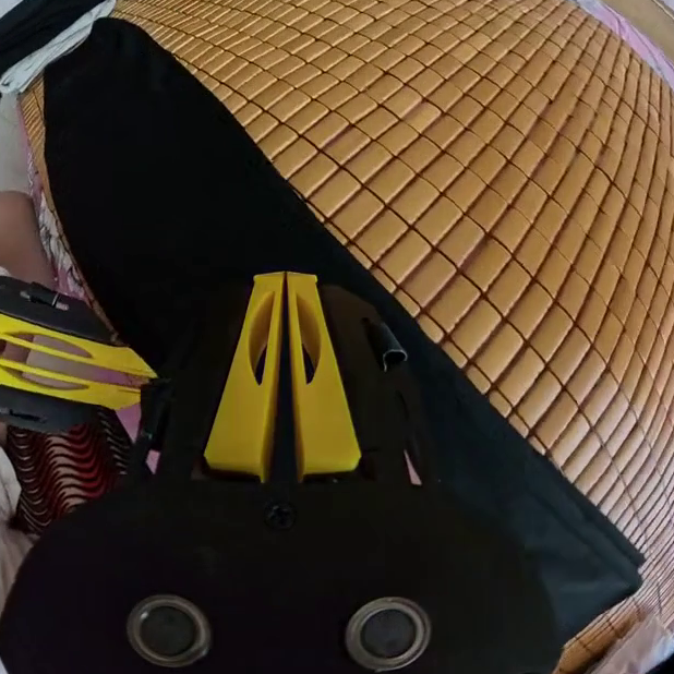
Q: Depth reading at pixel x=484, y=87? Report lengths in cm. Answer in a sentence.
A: The image puts pixel x=484, y=87 at a depth of 22.3 centimetres.
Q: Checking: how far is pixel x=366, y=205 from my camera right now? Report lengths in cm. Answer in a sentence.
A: From the viewpoint of this photo, pixel x=366, y=205 is 21.6 centimetres away.
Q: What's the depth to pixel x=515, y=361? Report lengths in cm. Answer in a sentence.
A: The image puts pixel x=515, y=361 at a depth of 20.9 centimetres.
